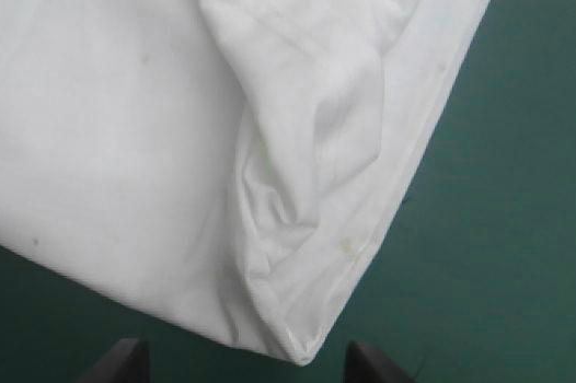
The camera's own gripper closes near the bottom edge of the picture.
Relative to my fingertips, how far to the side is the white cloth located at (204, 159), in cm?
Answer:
1.6 centimeters left
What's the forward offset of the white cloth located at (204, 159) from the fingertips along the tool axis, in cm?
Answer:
9.9 centimeters
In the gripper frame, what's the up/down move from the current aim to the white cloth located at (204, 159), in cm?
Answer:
2.9 centimeters up
